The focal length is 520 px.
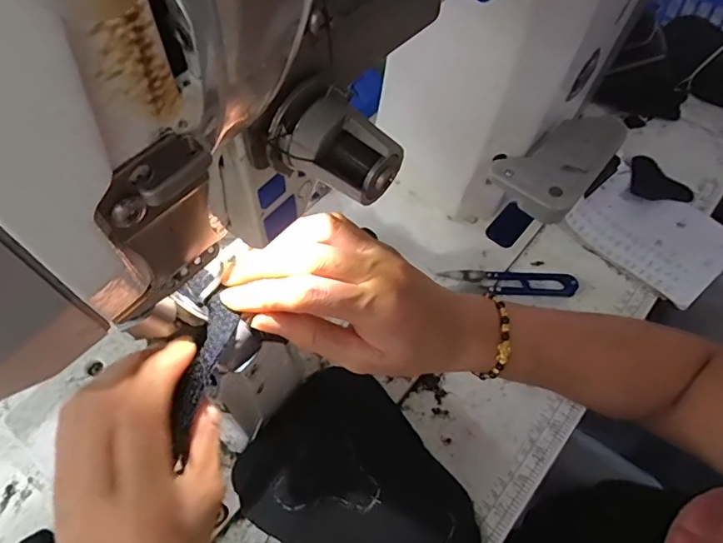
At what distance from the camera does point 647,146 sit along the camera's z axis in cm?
52.2

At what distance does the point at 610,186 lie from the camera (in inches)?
19.42

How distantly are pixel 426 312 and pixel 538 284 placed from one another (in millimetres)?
217

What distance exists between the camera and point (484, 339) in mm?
299

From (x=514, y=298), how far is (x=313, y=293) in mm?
264

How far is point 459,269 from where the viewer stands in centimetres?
46.4

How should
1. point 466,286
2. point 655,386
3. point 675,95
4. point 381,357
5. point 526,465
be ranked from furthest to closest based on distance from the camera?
point 675,95 → point 466,286 → point 526,465 → point 655,386 → point 381,357

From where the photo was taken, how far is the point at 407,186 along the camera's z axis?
49.6 cm

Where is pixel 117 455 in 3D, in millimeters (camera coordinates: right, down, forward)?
(-91, 69, 192)

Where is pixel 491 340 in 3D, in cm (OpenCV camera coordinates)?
(7.6, 4.0, 30.0)

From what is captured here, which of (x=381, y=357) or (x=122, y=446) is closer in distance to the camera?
(x=122, y=446)

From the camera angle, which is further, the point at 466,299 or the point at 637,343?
the point at 637,343

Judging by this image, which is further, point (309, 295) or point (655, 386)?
point (655, 386)

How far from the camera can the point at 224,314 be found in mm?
248

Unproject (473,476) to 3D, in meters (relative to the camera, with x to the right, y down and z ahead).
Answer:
(0.083, 0.151, 0.380)

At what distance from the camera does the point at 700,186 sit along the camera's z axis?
19.42 inches

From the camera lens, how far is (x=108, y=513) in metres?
0.189

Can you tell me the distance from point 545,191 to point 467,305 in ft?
0.481

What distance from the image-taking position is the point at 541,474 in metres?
0.378

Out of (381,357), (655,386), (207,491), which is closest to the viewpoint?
(207,491)

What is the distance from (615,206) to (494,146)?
0.505ft

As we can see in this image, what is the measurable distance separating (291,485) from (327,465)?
2.6 centimetres

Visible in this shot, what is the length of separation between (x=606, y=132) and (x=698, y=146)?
0.593 ft
